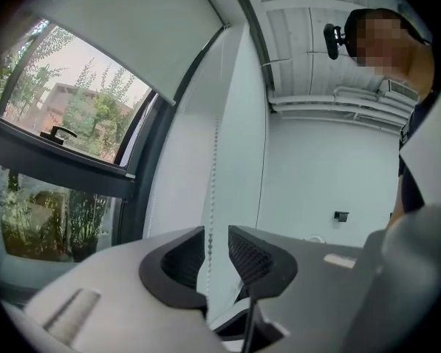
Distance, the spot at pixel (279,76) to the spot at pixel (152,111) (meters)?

It's about 1.681 m.

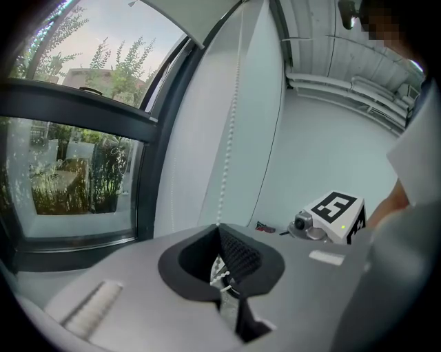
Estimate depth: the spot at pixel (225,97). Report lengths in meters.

Close to 0.227 m.

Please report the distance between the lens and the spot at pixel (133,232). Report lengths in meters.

Maybe 0.469 m.

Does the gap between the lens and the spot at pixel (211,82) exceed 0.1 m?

yes

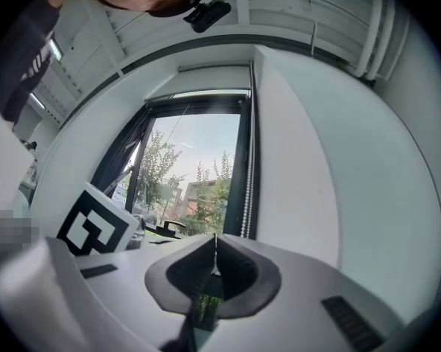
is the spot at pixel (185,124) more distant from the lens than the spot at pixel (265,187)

yes

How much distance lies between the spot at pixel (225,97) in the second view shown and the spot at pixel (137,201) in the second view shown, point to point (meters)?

About 0.568 m.

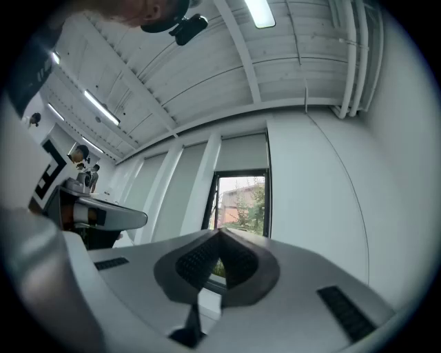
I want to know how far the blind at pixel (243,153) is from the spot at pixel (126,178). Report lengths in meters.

It comes to 3.586 m.

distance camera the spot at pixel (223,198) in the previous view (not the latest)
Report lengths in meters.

The spot at pixel (223,198) in the previous view (not the latest) sits about 0.522 m away.

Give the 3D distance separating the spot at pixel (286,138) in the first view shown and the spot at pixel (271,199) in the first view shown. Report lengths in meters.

roughly 1.011 m

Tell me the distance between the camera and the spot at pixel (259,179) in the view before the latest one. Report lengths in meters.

It's 0.295 m away.

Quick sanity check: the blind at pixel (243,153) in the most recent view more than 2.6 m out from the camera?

no

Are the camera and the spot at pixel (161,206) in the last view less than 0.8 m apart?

no

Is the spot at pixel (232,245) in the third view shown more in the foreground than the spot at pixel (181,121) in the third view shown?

yes

